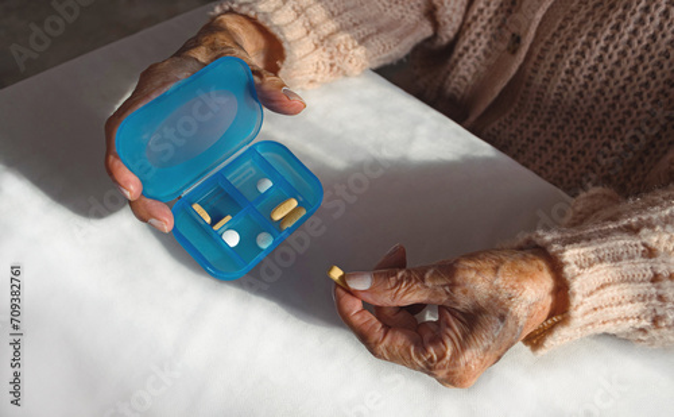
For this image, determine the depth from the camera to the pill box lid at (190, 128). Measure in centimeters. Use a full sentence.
In this image, the depth of the pill box lid at (190, 128) is roughly 37.1 centimetres.

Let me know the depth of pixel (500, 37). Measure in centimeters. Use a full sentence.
In this image, the depth of pixel (500, 37) is roughly 44.9 centimetres.

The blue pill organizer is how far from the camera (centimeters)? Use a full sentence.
The photo places the blue pill organizer at a depth of 39.6 centimetres.

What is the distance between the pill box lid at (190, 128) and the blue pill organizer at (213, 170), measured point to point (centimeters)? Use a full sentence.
A straight line from the pill box lid at (190, 128) to the blue pill organizer at (213, 170) would be 3.4 centimetres long.

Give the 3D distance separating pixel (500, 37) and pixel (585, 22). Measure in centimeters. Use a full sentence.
Pixel (585, 22) lies at a distance from pixel (500, 37) of about 5.4 centimetres.

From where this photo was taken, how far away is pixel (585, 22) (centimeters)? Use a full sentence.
Along the camera's viewing axis, pixel (585, 22) is 42.0 centimetres out.

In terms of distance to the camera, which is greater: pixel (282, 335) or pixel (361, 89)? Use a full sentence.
From the camera's viewpoint, the farther of pixel (282, 335) and pixel (361, 89) is pixel (361, 89).

